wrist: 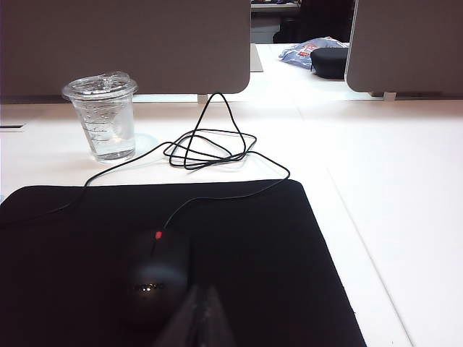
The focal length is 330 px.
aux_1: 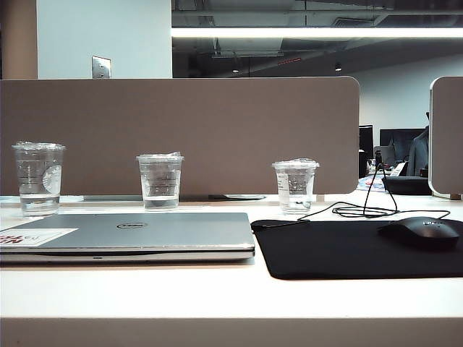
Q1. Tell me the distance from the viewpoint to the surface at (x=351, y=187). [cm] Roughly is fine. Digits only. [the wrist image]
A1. 42

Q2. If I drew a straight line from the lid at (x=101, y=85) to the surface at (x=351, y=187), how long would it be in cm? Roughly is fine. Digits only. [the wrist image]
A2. 36

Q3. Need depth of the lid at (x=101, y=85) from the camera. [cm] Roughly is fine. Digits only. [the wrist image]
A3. 45

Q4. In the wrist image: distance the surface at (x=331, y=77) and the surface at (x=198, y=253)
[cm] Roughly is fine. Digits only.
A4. 71

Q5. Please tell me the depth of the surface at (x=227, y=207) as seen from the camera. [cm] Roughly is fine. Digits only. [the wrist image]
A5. 38

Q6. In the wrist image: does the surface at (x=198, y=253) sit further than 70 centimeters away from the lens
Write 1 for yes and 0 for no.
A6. 0

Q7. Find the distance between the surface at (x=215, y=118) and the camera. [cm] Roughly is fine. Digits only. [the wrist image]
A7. 63

